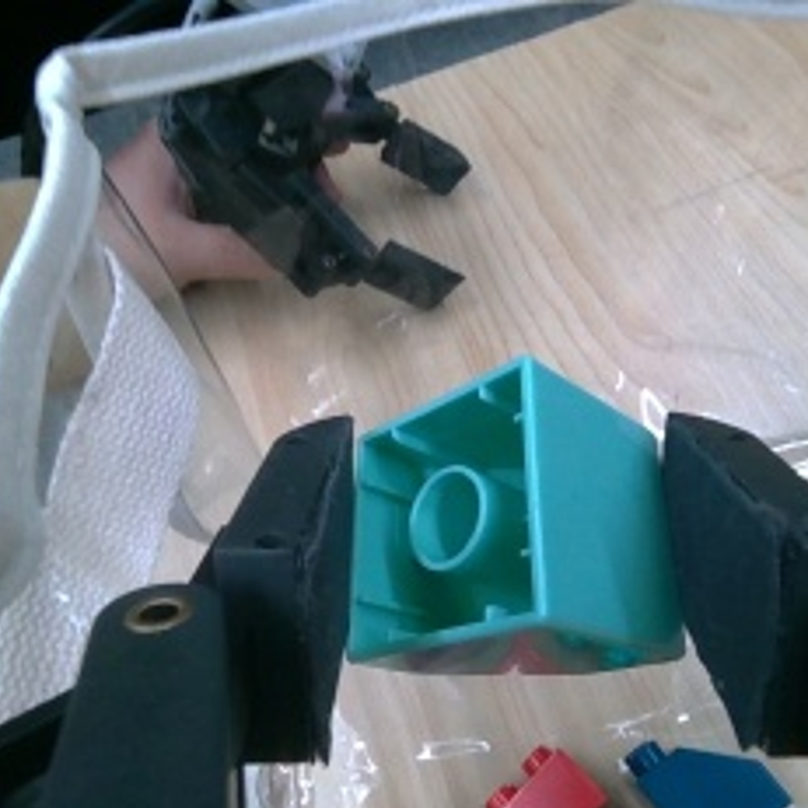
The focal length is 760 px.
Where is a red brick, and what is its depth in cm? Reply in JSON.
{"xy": [543, 792], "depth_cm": 22.6}
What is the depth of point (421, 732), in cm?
25.9
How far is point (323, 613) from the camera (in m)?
0.08
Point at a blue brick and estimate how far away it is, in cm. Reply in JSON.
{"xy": [708, 792], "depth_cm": 21.1}
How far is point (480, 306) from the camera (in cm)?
34.7
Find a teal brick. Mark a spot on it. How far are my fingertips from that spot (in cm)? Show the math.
Where the fingertips would meet: pixel (503, 464), depth ≈ 11.2 cm
Teal brick: pixel (508, 515), depth ≈ 10.7 cm
Ahead = object depth - fingertip depth = 10.7 - 11.2 = -0.5 cm
Right of the fingertips ≈ 0.0 cm
Down from the fingertips ≈ 0.7 cm
Straight-line distance = √(ahead² + right² + down²) = √((-0.5)² + 0.0² + 0.7²) = 0.9 cm
